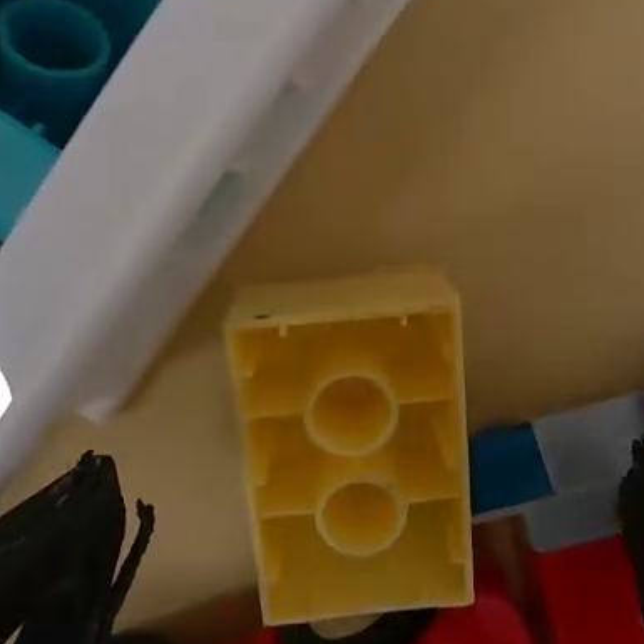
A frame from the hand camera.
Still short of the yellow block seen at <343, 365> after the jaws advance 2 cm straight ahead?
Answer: No.
